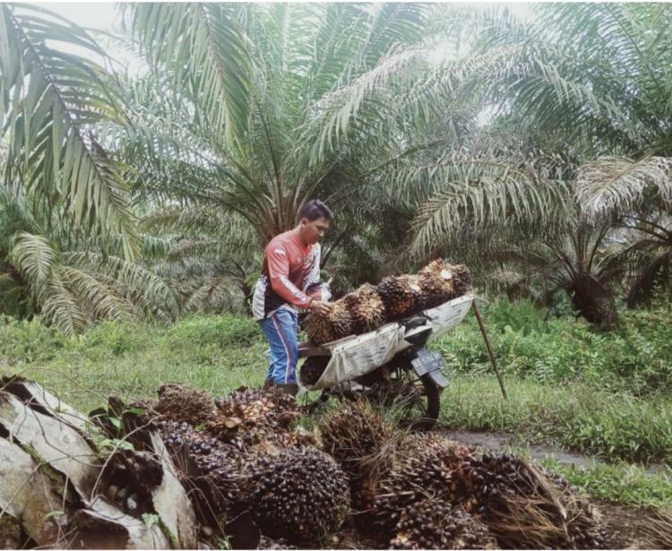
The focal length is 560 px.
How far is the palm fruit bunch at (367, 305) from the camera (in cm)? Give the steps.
Edges: (358, 286), (374, 330)
Real size ~ 31.2 cm
Size in pixels = sqrt((374 - 358)**2 + (330 - 286)**2) = 47 px
Distance from the camera = focal length * real size / size in pixels = 560 * 31.2 / 47 = 371.7 cm
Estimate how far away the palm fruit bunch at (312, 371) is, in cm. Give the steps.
Edges: (322, 355), (303, 386)
Real size ~ 24.9 cm
Size in pixels = sqrt((322 - 303)**2 + (386 - 355)**2) = 36 px
Distance from the camera = focal length * real size / size in pixels = 560 * 24.9 / 36 = 387.3 cm
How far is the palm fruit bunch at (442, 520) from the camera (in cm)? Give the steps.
Edges: (387, 547), (498, 547)
Real size ~ 39.4 cm
Size in pixels = 498 - 387 = 111 px
Distance from the camera = focal length * real size / size in pixels = 560 * 39.4 / 111 = 198.8 cm
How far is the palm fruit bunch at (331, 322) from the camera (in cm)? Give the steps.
Edges: (304, 331), (351, 315)
Real size ~ 32.8 cm
Size in pixels = sqrt((351 - 304)**2 + (331 - 315)**2) = 50 px
Distance from the camera = focal length * real size / size in pixels = 560 * 32.8 / 50 = 367.4 cm
